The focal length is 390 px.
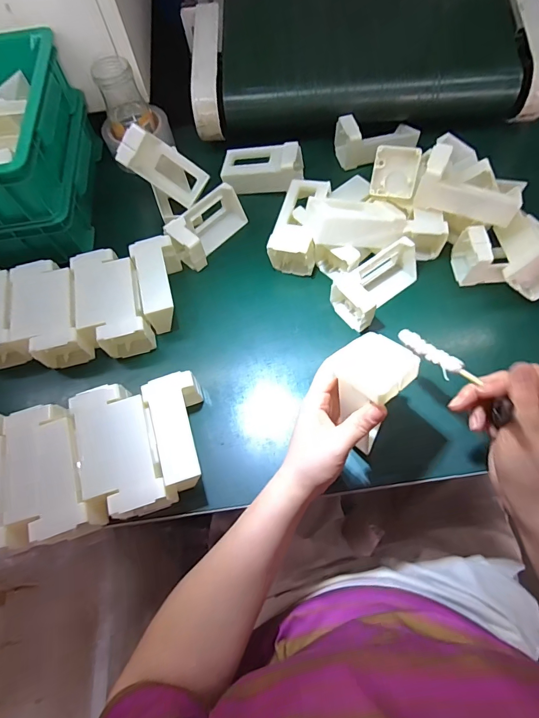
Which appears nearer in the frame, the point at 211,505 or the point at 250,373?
the point at 211,505

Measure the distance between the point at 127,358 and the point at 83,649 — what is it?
415 mm

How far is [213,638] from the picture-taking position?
0.31 m

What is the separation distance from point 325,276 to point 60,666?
0.62 meters

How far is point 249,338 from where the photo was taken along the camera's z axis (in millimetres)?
476

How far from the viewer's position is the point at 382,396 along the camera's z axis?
0.30m

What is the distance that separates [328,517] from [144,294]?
1.250 feet

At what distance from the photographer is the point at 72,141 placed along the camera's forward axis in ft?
1.69

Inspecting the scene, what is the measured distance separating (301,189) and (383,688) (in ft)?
1.56

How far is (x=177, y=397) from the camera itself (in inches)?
15.42

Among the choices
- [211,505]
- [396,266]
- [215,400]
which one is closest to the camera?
[211,505]

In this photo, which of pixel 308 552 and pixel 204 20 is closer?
pixel 308 552

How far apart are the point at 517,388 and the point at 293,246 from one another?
0.27 m

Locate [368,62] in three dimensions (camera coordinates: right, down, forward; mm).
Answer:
(137, -411, 533)

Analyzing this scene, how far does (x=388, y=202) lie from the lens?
0.47 m

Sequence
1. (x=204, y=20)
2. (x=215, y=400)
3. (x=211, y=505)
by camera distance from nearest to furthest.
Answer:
(x=211, y=505) < (x=215, y=400) < (x=204, y=20)

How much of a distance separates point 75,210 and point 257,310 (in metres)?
0.27

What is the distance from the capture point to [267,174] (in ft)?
1.69

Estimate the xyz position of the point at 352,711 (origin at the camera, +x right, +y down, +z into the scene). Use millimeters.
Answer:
(48, 206, 228)

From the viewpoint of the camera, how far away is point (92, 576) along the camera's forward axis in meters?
0.51

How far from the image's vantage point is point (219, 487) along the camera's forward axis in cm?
40.2

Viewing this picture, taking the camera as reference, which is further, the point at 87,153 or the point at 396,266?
the point at 87,153

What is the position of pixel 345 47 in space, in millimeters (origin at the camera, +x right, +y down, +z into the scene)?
(107, -440, 544)
